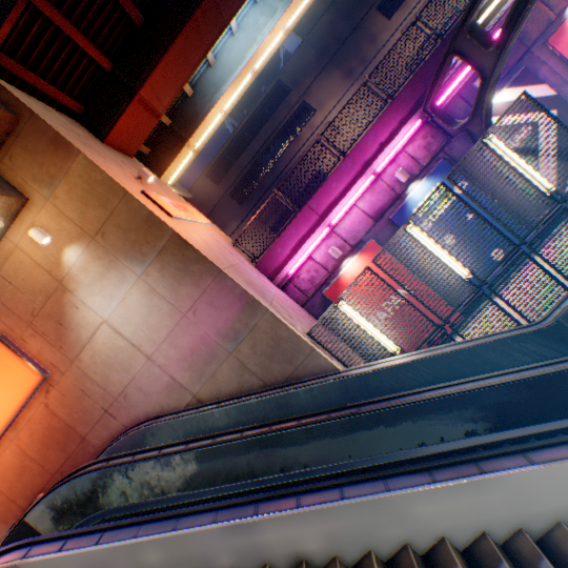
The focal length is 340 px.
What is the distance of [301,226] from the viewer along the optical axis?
12263 millimetres

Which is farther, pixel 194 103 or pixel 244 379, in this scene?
pixel 194 103

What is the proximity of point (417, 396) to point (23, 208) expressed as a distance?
10.0m

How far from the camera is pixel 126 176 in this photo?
946cm

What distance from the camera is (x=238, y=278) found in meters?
8.79

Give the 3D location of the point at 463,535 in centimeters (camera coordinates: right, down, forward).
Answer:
(209, 295, 412)

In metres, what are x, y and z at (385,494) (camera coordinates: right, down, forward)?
(1.19, 2.49, 4.10)

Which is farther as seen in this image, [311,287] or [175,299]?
[311,287]

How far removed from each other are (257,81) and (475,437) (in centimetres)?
6142

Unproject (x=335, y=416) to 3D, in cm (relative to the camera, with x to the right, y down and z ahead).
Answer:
(89, 234, 608)

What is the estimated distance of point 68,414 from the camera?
29.0 feet

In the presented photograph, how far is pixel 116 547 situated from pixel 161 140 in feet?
54.8

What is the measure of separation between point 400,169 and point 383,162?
0.61 m

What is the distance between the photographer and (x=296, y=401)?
26.5ft

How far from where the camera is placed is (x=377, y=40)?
3041cm

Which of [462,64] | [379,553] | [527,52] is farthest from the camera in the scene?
[527,52]

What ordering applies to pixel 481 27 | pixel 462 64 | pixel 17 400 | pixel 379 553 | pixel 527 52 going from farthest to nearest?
pixel 527 52, pixel 462 64, pixel 17 400, pixel 481 27, pixel 379 553

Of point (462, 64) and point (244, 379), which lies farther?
point (462, 64)

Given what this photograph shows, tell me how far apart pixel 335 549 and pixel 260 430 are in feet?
7.67

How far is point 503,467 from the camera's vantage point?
13.6 ft

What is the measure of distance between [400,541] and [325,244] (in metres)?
9.28

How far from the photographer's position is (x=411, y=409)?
5986 millimetres

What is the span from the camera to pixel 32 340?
8.61 m
